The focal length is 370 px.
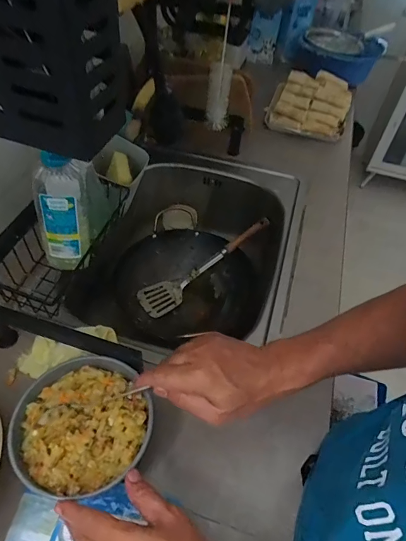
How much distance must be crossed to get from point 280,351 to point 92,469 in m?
0.248

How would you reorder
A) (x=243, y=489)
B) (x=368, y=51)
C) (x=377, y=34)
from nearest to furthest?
(x=243, y=489) < (x=368, y=51) < (x=377, y=34)

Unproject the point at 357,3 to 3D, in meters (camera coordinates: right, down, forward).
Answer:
(0.788, -1.365, 1.899)

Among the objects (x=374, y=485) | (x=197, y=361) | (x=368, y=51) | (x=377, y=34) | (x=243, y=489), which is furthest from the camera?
(x=377, y=34)

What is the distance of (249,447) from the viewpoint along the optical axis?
1.629 feet

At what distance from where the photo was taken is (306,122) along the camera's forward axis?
96.8cm

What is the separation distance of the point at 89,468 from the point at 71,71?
1.309 ft

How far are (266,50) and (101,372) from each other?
47.67 inches

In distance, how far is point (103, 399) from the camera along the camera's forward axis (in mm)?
455

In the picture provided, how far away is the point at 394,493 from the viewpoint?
0.250 meters

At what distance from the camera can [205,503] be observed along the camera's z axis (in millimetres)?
450

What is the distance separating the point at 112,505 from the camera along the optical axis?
436 millimetres

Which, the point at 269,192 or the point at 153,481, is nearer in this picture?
the point at 153,481

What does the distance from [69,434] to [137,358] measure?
0.115 m

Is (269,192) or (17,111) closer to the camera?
(17,111)

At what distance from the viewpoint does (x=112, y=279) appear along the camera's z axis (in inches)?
31.52

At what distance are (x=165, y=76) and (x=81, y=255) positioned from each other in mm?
466

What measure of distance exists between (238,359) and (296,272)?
358 mm

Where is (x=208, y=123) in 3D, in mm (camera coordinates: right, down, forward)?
(13, -331, 836)

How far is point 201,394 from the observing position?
0.371 metres

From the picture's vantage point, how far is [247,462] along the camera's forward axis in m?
0.484

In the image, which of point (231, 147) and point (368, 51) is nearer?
point (231, 147)

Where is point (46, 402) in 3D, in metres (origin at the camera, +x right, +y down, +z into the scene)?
(-0.192, 0.162, 0.457)
